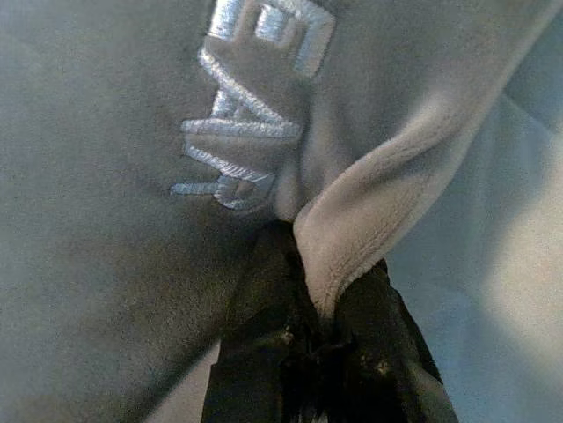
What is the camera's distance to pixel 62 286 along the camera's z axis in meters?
0.083

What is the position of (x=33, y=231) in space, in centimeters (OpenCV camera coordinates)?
(-5.3, 0.5, 7.7)

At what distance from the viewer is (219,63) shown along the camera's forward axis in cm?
6.4

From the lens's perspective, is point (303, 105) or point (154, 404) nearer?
point (303, 105)

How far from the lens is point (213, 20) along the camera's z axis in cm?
6.1

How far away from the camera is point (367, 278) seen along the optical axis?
66mm

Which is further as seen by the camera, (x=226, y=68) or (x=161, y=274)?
(x=161, y=274)

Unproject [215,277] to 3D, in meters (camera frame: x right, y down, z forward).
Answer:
(-0.016, 0.017, 0.086)

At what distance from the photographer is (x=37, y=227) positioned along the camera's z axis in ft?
0.253

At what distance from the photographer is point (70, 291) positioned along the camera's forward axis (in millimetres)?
83

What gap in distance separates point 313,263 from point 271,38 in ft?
0.133

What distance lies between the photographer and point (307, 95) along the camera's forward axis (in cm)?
6.7

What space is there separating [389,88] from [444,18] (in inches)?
0.55

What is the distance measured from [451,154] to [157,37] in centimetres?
5.7

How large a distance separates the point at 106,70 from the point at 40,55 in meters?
0.012

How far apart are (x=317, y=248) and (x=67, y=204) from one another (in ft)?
0.176

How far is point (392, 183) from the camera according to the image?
6.6 centimetres

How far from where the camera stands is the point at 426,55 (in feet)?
0.203

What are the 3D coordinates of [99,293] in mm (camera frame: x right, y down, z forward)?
(-43, 20, 84)
